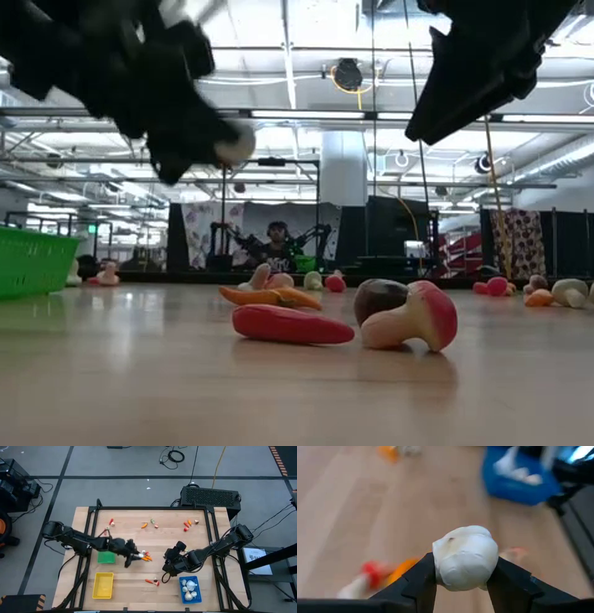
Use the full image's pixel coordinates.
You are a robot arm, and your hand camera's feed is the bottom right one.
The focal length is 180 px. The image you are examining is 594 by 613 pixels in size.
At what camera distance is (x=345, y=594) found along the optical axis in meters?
0.17

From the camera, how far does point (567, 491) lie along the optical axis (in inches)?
25.31

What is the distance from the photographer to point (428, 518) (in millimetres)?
288

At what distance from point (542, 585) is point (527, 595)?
0.01m

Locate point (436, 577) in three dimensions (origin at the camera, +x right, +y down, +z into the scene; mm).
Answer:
(-5, 24, 90)

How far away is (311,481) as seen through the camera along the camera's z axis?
257 millimetres

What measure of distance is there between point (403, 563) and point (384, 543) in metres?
0.04

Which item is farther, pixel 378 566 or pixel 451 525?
pixel 451 525

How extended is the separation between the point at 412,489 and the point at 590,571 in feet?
1.18

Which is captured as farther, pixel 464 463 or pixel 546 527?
pixel 464 463

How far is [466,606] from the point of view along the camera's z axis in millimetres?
220

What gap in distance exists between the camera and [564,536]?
0.39 metres

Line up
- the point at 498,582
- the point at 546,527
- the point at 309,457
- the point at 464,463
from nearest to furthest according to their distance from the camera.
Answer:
the point at 498,582, the point at 309,457, the point at 546,527, the point at 464,463

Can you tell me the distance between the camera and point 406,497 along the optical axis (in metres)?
0.30

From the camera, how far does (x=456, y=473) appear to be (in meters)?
0.40

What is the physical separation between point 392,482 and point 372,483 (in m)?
0.03

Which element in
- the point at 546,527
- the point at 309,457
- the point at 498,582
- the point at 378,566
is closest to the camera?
the point at 498,582

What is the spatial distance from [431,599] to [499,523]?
0.28 m

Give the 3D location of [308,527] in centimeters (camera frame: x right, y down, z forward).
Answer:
(-16.2, -0.2, 21.3)

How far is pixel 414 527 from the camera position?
0.880 ft

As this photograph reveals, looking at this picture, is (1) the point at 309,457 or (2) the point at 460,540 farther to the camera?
(1) the point at 309,457

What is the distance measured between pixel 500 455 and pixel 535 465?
0.10 m

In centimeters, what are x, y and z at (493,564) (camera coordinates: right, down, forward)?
(2.3, 1.7, 8.7)
